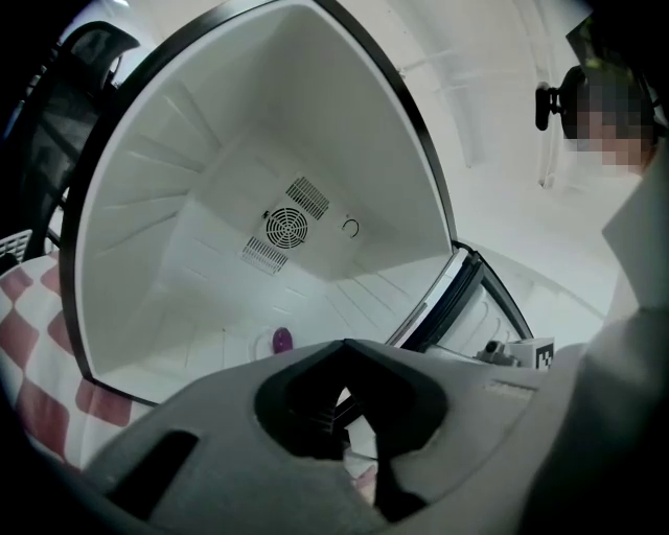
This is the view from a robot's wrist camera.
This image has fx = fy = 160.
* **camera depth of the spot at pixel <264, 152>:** 0.23 meters
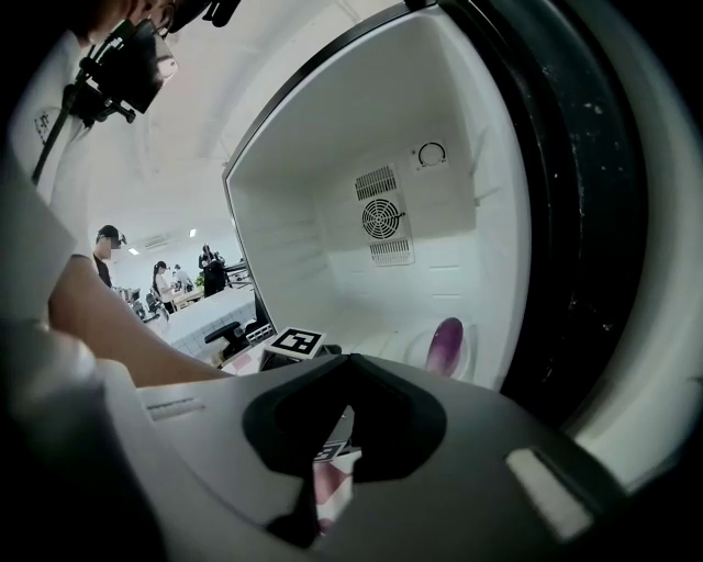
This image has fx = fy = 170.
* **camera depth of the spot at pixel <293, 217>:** 0.37 meters
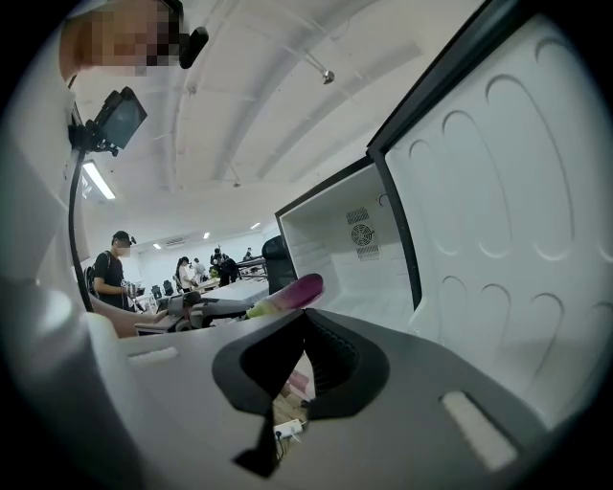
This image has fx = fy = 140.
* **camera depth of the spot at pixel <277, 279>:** 1.27 meters
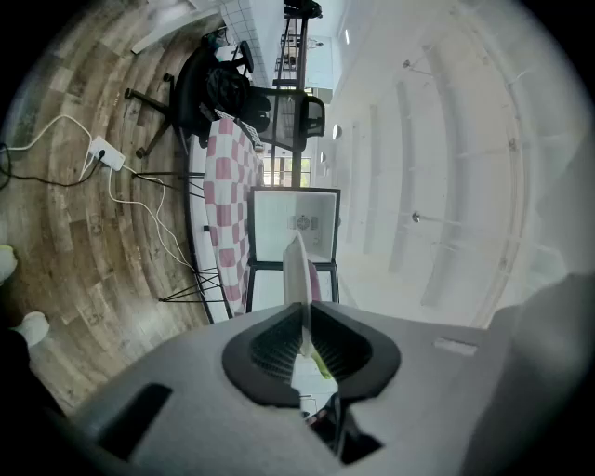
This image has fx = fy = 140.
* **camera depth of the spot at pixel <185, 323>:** 1.02 meters
